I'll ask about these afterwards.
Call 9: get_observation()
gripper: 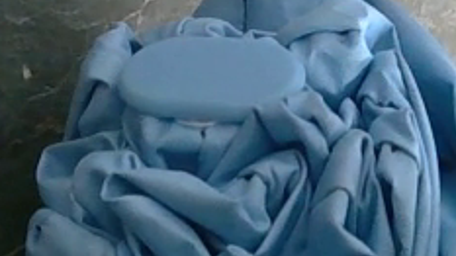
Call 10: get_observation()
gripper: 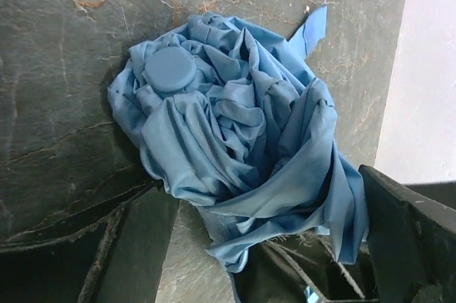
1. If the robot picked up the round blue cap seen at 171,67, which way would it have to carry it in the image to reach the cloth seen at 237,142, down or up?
Down
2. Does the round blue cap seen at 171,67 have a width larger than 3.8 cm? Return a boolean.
False
